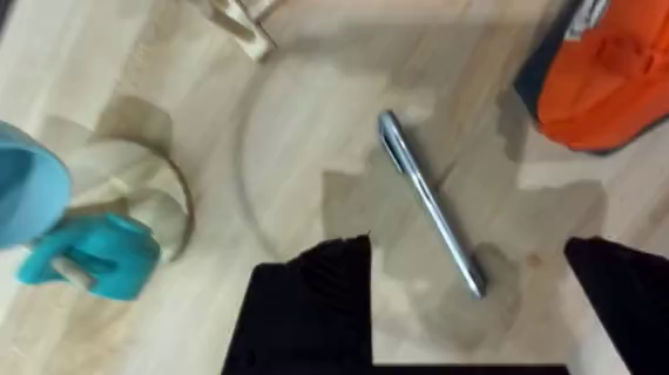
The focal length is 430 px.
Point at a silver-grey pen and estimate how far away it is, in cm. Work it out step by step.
Location: (390, 128)
Opposite edges: (380, 113), (479, 297)
Apparent size = √((479 − 380)² + (297 − 113)²) = 209 px
Real size ≈ 14.0 cm
Depth = focal length × real size / apparent size = 430 × 14.0 / 209 = 28.8 cm
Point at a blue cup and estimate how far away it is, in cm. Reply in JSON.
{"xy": [35, 177], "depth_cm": 20.9}
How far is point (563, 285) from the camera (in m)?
0.293
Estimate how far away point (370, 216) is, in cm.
29.7
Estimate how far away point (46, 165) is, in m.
0.202
